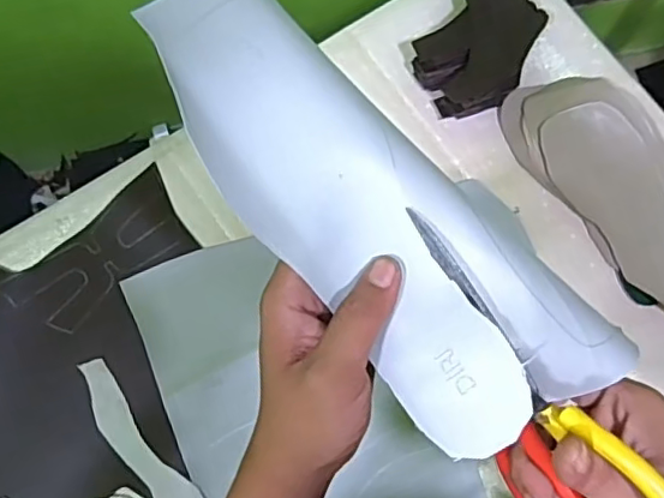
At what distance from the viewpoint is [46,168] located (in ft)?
4.880

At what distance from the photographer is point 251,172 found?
0.319 metres

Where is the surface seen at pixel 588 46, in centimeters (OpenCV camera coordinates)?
(30.7, -24.1, 83.9)

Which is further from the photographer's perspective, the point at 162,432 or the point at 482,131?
the point at 482,131

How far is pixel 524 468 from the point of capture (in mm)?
348

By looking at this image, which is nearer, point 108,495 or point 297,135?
point 297,135

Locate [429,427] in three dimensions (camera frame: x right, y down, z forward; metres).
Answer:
(0.045, 0.083, 0.313)

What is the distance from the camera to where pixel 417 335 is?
32.1cm

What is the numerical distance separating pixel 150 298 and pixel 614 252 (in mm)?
516

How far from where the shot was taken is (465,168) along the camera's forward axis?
0.809m

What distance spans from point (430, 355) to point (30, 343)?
1.830ft

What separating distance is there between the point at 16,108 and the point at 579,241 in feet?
3.548

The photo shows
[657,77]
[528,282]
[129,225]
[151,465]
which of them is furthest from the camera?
[657,77]

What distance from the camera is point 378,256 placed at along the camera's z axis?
12.95 inches

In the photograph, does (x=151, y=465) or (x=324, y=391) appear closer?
(x=324, y=391)

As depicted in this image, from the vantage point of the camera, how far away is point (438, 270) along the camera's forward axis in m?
0.327

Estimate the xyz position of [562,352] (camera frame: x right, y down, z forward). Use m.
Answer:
(0.115, 0.052, 0.341)

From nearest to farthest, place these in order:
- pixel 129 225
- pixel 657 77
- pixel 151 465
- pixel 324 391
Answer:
pixel 324 391, pixel 151 465, pixel 129 225, pixel 657 77

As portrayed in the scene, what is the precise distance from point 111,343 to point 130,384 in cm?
4.9

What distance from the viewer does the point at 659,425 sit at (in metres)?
0.337

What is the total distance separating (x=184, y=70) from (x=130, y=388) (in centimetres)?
49.1

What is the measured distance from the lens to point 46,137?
1431mm

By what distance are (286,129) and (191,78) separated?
4.7cm
